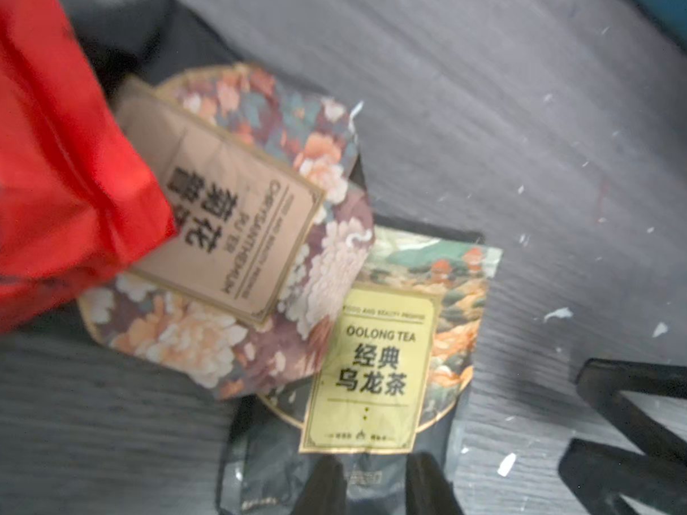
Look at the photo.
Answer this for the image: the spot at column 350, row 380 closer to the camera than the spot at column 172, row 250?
nope
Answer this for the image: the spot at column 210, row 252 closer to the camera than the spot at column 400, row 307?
yep
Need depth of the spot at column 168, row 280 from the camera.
roughly 88 millimeters
